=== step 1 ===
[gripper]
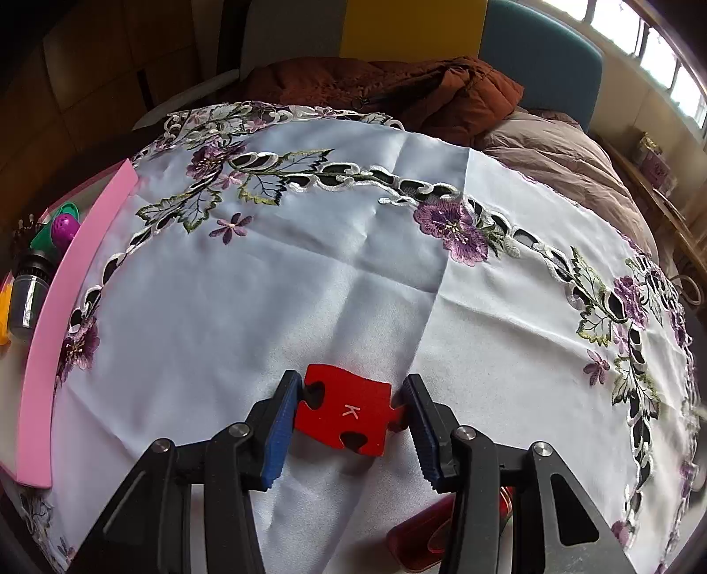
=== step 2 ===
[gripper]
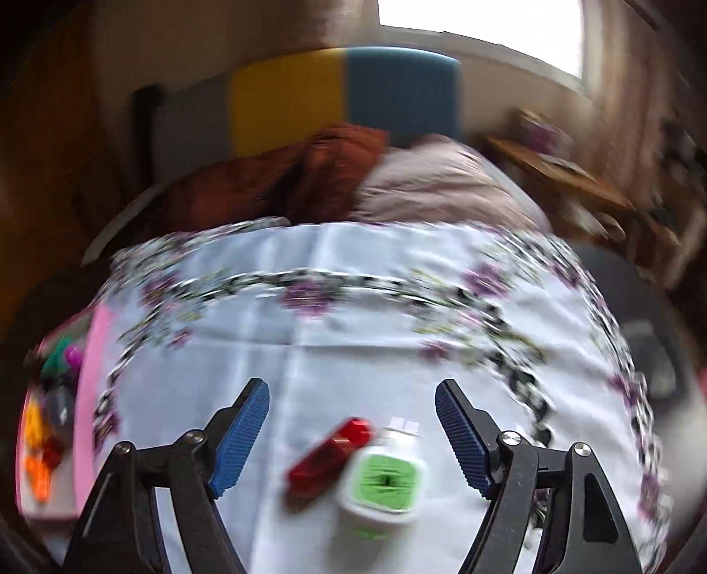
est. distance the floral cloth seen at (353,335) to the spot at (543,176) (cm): 74
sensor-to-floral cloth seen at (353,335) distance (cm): 26
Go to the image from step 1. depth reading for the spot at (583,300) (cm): 15
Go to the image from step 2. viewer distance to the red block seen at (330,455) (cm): 16
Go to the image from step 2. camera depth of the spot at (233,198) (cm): 58
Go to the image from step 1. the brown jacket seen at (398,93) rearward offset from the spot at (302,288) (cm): 24
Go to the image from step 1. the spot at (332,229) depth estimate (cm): 16
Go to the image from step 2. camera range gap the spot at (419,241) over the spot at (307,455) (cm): 19
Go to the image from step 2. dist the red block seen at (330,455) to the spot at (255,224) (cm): 38
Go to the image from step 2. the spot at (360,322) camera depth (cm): 27
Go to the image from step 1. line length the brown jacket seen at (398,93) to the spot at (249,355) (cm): 52
